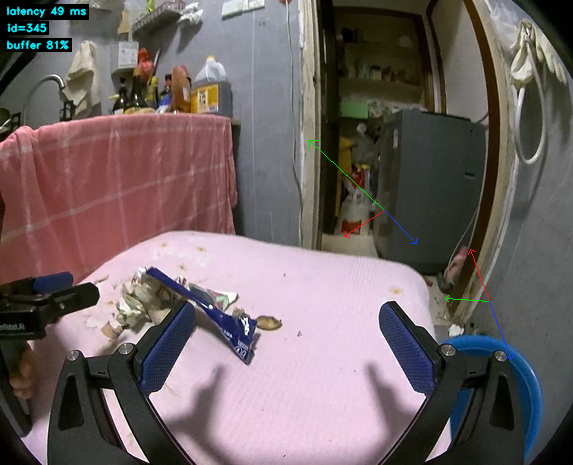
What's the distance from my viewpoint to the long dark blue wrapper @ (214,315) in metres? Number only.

0.150

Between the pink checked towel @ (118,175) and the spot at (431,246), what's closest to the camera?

pink checked towel @ (118,175)

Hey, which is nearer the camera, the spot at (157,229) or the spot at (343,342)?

spot at (343,342)

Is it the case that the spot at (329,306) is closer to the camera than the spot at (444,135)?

Yes.

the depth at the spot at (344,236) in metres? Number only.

1.556

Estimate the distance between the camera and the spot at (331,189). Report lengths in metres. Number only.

1.482

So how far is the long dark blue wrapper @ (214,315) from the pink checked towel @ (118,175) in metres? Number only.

0.323

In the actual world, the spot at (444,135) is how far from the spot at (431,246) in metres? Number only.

0.565

